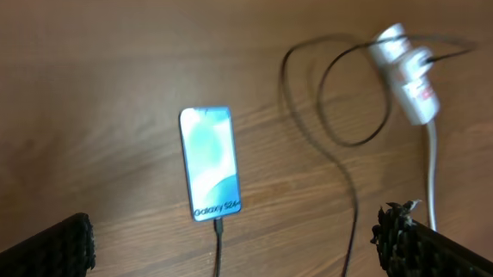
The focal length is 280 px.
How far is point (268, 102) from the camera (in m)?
0.45
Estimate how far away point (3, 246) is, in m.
0.32
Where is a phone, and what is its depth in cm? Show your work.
Position in the image: (205, 121)
Opposite edges: (203, 107), (218, 217)
Span in the image = √((218 − 203)² + (217 − 107)²) = 111 px
True span ≈ 15.9 cm
Distance from the camera = focal length × true span ÷ span in the image = 280 × 15.9 ÷ 111 = 40.1 cm
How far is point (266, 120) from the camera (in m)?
0.45
